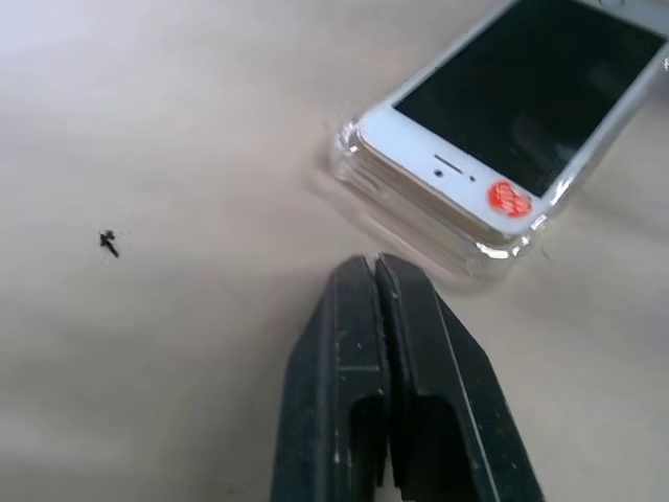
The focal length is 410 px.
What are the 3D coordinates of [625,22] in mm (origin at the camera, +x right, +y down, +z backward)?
(101, -80, -140)

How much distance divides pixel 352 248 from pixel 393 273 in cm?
2.6

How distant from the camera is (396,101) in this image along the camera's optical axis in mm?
121

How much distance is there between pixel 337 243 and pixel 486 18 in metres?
0.101

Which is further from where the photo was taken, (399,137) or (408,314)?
(399,137)

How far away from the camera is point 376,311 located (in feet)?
0.233

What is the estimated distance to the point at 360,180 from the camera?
0.117 meters

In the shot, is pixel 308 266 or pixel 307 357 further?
pixel 308 266

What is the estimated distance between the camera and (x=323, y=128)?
128 millimetres

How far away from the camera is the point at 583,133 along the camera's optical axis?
11.6cm

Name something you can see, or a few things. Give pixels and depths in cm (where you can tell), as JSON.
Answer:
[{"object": "clear plastic phone case", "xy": [502, 250]}, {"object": "small red sticker", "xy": [509, 200], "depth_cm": 10.4}]

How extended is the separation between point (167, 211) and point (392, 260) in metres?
0.061

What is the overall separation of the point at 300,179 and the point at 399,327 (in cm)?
6.6

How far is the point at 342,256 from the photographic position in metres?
0.108

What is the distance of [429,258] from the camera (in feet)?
0.357

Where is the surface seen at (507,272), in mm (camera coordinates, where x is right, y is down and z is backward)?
(45, 5, -107)

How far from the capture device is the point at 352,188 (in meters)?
0.119
